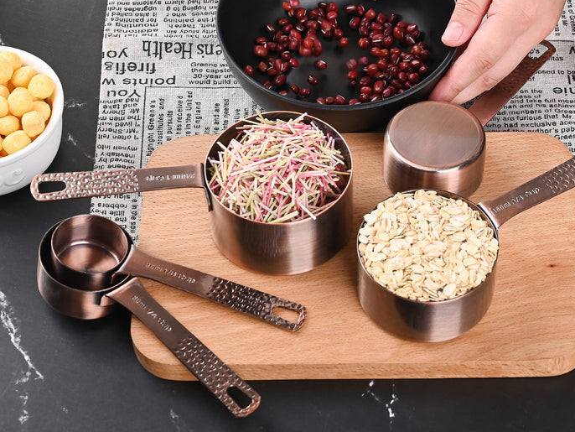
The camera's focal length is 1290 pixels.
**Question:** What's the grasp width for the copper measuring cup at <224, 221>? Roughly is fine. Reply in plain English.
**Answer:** The real-world width of the copper measuring cup at <224, 221> is close to 3in.

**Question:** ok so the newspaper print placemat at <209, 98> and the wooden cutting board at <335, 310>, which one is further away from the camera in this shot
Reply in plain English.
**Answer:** Of the newspaper print placemat at <209, 98> and the wooden cutting board at <335, 310>, the one farther from the camera is the newspaper print placemat.

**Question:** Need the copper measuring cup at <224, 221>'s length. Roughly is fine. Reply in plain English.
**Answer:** The estimate for the length of the copper measuring cup at <224, 221> is 7in.

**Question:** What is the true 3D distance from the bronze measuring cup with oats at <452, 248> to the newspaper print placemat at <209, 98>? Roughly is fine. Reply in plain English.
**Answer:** The estimated distance from the newspaper print placemat at <209, 98> to the bronze measuring cup with oats at <452, 248> is 10in.

